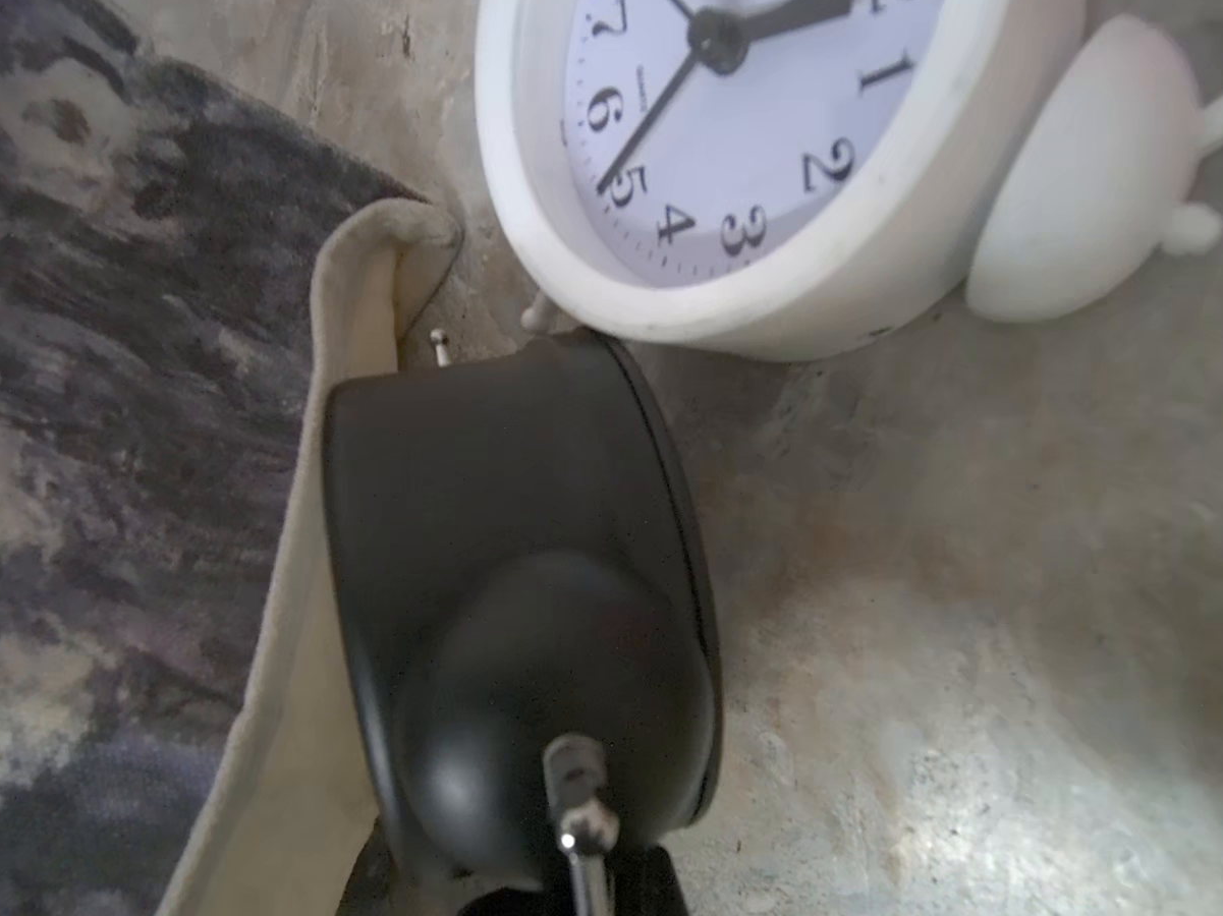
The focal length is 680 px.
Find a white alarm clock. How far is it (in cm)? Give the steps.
Position in the image: (776, 42)
Opposite edges: (477, 100), (1043, 100)
Apparent size = 1043 - 477 = 566 px
Physical size ≈ 9.1 cm
Distance = focal length · physical size / apparent size = 680 · 9.1 / 566 = 10.9 cm
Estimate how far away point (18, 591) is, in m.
0.12
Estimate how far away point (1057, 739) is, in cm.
11.3
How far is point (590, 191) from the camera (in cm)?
12.3
